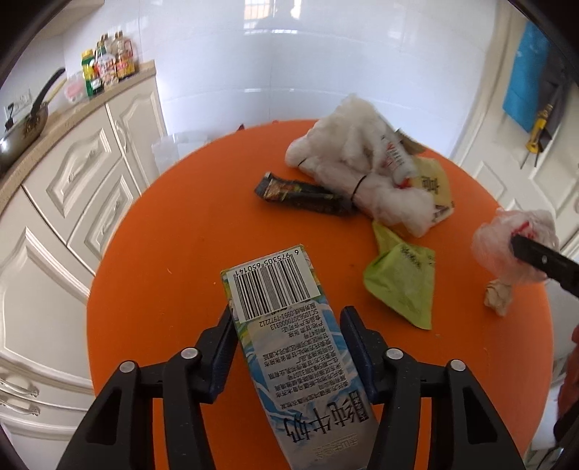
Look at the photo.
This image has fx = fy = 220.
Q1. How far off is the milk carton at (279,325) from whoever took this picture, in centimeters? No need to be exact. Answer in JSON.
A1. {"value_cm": 9}

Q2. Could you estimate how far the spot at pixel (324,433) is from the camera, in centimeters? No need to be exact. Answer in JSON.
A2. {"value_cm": 6}

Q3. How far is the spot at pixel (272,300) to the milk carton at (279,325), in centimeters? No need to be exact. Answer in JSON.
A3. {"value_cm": 1}

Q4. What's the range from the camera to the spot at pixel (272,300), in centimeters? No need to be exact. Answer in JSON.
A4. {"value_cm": 9}

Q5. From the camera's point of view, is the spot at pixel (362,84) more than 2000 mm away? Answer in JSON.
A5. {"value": false}

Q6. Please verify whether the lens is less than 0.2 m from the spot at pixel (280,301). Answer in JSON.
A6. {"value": true}

